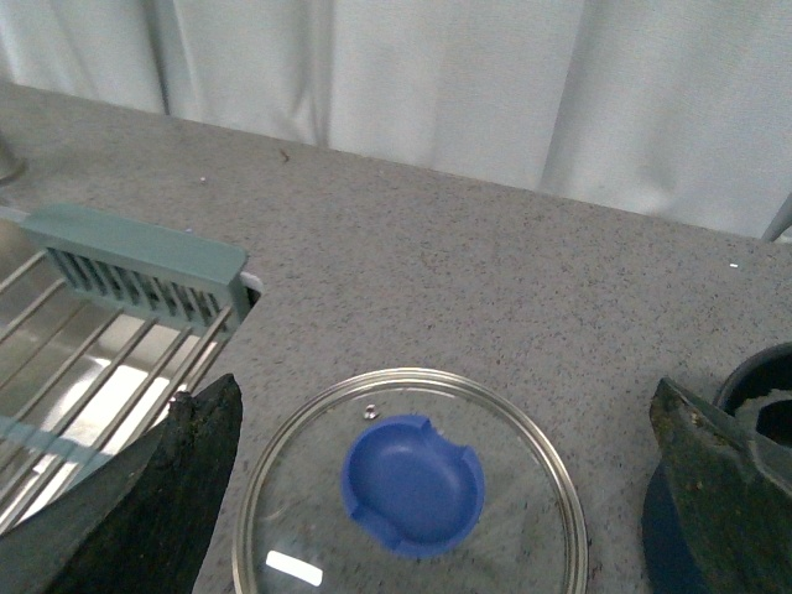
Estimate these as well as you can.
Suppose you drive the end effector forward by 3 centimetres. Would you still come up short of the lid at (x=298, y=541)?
yes
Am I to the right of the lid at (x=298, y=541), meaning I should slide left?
yes
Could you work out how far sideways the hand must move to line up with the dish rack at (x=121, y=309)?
With respect to the gripper tips, the lateral displacement of the dish rack at (x=121, y=309) is 246 millimetres to the left.
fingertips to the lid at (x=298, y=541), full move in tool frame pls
Measured from the fingertips in the tool frame, the lid at (x=298, y=541) lies 57 millimetres to the left, 152 millimetres down and 70 millimetres forward.
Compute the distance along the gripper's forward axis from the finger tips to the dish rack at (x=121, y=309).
The approach depth from the fingertips to the dish rack at (x=121, y=309) is about 286 millimetres.
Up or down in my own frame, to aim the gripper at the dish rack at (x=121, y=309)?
In the gripper's frame, the vertical direction toward the dish rack at (x=121, y=309) is down.
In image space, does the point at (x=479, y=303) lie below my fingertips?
No.
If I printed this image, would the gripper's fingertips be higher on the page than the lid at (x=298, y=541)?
Yes.
